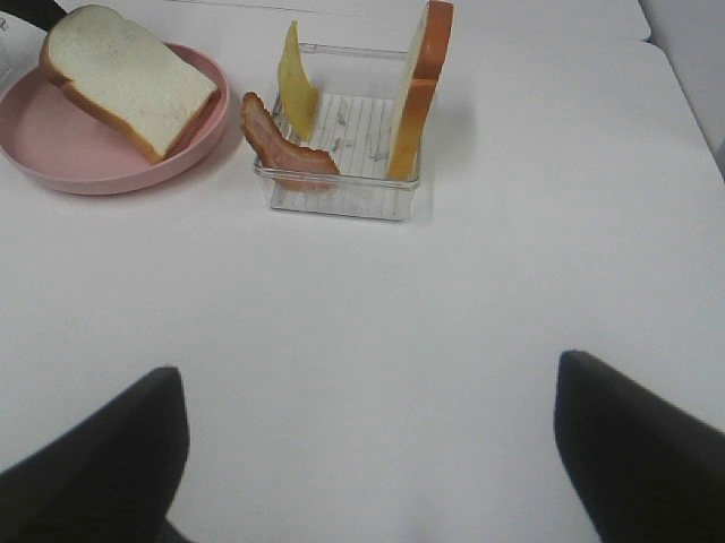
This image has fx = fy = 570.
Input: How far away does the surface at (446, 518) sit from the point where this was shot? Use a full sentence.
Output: From where the picture was taken, the surface at (446, 518) is about 0.329 m away.
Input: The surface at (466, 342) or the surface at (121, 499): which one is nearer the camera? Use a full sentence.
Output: Of the surface at (466, 342) and the surface at (121, 499), the one in front from the camera's view is the surface at (121, 499).
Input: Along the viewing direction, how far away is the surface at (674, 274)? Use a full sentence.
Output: The camera is separated from the surface at (674, 274) by 0.451 m.
